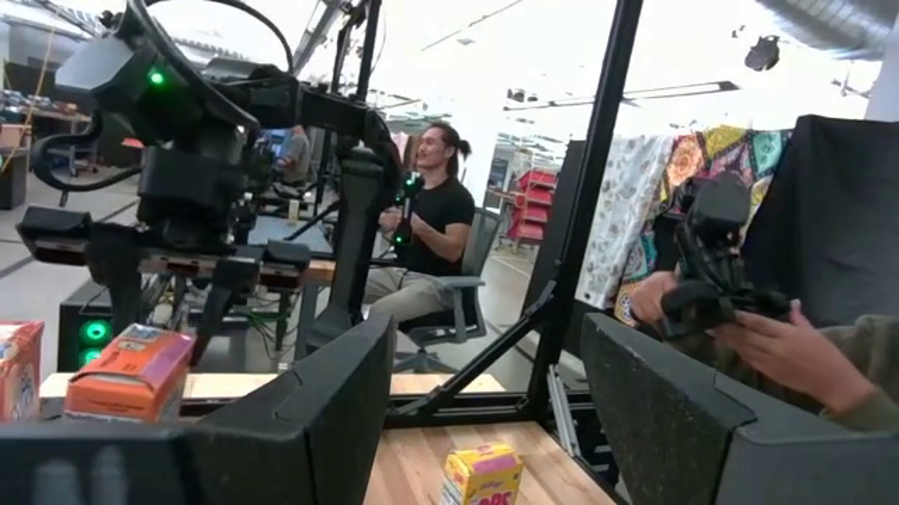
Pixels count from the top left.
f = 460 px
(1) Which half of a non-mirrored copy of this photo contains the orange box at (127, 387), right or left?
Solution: left
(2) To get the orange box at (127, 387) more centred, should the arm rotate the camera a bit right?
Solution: no
